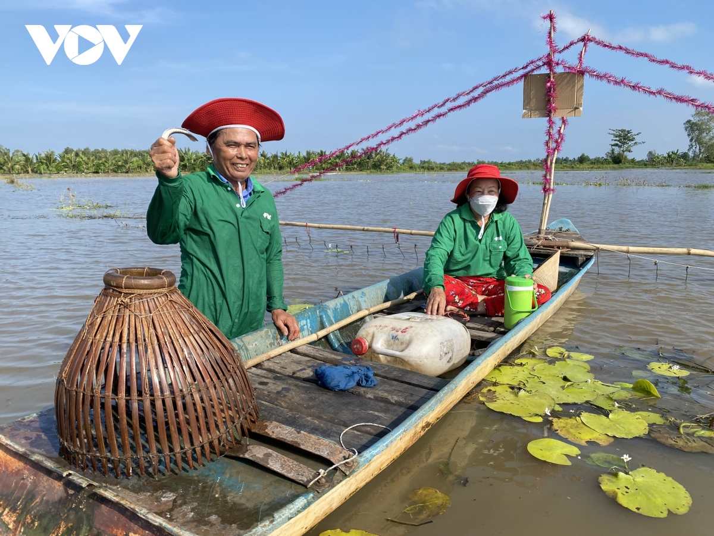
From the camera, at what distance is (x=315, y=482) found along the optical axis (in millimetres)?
1987

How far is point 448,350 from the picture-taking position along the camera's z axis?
351cm

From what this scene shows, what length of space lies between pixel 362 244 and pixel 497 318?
6.12m

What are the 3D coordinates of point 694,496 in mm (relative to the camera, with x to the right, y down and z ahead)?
(1798, 1217, 2615)

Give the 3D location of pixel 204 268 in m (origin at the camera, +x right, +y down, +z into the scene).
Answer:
(-0.89, 0.01, 2.86)

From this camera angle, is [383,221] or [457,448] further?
[383,221]

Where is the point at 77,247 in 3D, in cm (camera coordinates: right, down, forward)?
(-550, -40, 965)

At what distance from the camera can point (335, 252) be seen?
995 cm

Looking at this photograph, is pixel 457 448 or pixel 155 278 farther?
pixel 457 448

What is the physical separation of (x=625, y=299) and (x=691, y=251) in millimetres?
973

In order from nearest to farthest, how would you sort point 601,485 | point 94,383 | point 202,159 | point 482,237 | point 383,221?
point 94,383
point 601,485
point 482,237
point 383,221
point 202,159

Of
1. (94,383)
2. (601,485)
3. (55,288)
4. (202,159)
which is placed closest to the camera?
(94,383)

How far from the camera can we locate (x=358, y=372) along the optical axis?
3.02 metres

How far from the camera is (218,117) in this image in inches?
108

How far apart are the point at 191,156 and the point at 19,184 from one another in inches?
567

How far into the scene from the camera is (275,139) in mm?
3148

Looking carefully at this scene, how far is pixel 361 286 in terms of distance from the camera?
290 inches

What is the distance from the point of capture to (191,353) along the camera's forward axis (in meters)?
1.92

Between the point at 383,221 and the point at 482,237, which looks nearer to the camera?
the point at 482,237

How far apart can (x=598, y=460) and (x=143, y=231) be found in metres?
11.2

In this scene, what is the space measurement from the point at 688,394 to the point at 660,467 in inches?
46.8

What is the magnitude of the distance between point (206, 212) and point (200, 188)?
142 mm

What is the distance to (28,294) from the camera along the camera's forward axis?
247 inches
